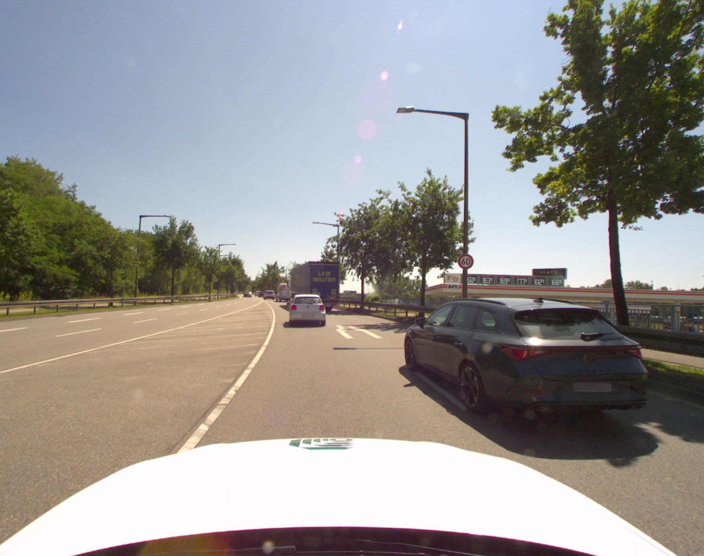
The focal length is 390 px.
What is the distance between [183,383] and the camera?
630cm

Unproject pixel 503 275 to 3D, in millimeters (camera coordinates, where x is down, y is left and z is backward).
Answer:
(-228, -14827, -40571)

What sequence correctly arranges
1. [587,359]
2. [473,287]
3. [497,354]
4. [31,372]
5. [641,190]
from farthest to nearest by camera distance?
[473,287]
[641,190]
[31,372]
[497,354]
[587,359]

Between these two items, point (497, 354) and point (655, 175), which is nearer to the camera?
point (497, 354)

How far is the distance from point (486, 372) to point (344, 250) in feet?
92.8

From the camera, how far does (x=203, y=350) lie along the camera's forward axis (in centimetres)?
995

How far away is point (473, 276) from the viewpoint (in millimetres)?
40256

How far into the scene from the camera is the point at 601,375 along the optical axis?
4.02 m

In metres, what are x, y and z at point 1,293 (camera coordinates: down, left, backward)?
(1.08, 25.70, -26.20)

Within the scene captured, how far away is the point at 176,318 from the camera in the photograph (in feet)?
72.5

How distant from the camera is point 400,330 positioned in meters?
16.2

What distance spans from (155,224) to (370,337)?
36702mm

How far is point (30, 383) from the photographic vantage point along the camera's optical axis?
596 centimetres

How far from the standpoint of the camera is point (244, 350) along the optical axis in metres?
10.1

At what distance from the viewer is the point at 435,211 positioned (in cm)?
2059

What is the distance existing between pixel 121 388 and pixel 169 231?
133ft

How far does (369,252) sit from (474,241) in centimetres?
1199

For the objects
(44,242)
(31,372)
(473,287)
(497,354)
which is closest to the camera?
(497,354)

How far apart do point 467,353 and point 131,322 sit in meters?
19.4

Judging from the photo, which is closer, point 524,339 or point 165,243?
point 524,339

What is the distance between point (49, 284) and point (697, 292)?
6094 cm

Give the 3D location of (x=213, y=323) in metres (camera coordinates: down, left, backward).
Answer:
(2.25, 7.00, -18.81)

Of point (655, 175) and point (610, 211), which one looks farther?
point (610, 211)
